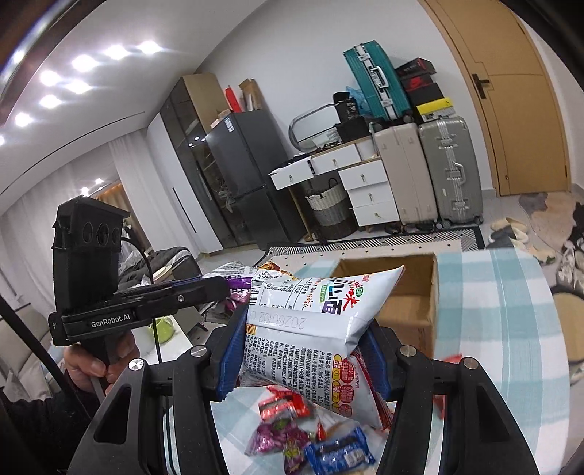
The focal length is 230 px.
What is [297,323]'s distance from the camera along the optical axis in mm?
99

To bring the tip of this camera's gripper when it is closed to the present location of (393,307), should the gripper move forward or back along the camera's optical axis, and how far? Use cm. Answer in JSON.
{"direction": "forward", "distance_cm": 28.4}

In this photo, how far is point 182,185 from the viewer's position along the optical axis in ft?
9.645

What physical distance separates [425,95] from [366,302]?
5.596 feet

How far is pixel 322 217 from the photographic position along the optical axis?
2.028 metres

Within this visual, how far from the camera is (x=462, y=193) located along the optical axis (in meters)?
1.218

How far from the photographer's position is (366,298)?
9.6 centimetres

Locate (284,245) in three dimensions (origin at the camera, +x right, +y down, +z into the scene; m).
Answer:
(-0.186, -0.068, 2.427)

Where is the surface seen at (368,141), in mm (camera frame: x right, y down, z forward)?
(480, -799, 1436)

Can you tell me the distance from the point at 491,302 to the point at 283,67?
251.2 cm

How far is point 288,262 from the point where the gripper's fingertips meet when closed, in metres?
2.002

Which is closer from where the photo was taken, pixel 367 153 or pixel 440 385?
pixel 440 385

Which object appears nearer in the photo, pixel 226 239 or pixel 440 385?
pixel 440 385

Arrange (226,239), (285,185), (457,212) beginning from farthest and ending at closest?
1. (226,239)
2. (285,185)
3. (457,212)

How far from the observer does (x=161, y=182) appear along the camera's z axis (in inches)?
123.81

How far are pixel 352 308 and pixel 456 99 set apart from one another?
6.875ft

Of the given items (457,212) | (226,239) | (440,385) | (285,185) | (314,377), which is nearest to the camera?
(440,385)

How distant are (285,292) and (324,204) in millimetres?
1893

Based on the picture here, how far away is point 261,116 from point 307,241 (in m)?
1.445

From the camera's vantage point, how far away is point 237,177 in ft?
7.309

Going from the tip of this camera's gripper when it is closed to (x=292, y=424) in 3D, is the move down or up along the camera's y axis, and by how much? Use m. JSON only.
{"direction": "down", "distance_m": 0.193}

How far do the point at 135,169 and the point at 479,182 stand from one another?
14.505 feet

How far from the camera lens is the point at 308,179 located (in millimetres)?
2036

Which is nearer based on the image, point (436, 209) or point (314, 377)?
point (314, 377)

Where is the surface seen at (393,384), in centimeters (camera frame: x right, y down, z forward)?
(3.1, 4.5, 6.3)

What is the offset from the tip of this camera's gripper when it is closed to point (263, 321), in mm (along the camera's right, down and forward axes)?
(-20, -3, -24)

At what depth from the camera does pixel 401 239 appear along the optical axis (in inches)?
63.15
